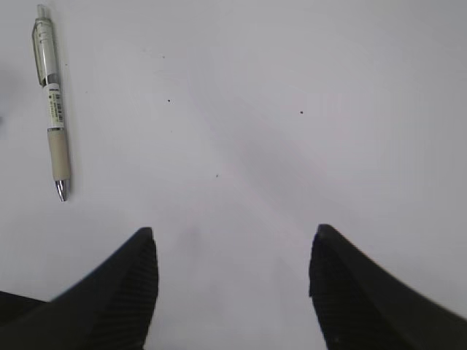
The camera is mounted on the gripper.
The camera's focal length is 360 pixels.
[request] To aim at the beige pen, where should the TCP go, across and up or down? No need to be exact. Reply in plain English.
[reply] 137 mm left and 50 mm up in the end effector's frame.
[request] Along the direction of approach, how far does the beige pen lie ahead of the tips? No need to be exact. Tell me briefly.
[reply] Around 189 mm to go.
